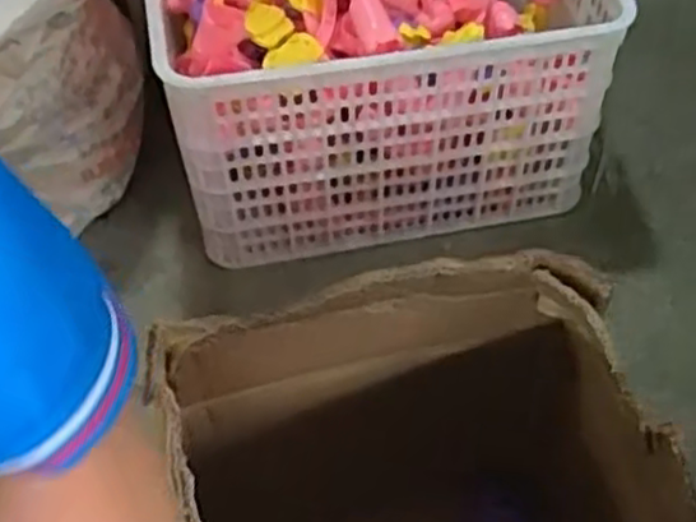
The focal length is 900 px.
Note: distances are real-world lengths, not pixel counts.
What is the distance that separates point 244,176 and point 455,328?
48.4 cm

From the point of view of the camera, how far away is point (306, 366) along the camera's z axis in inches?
33.42

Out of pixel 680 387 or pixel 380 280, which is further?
pixel 680 387

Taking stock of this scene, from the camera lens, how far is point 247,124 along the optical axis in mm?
1149

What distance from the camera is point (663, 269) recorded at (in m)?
1.348

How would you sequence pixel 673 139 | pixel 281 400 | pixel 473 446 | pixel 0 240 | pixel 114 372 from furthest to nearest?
pixel 673 139 → pixel 473 446 → pixel 281 400 → pixel 114 372 → pixel 0 240

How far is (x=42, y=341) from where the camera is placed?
26.4cm

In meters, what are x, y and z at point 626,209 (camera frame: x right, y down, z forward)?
(0.458, -0.083, 1.450)

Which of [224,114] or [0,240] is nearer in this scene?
[0,240]

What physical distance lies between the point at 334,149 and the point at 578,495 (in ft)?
1.786

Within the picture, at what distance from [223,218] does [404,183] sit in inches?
10.43

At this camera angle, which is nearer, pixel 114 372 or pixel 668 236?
pixel 114 372

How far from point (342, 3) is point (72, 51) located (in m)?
0.378

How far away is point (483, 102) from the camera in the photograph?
47.24 inches

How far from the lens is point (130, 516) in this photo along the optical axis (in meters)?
0.330

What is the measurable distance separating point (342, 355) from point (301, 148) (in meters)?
0.437

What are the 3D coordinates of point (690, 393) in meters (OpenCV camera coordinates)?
(0.469, 0.182, 1.212)

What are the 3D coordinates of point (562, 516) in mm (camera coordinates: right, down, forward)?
(250, 296, 1046)

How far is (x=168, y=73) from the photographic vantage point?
3.499 ft

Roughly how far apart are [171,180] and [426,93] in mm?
437

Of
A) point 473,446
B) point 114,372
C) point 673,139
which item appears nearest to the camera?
point 114,372

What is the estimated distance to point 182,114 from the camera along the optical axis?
113.1 cm

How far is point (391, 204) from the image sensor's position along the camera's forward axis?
4.405 feet
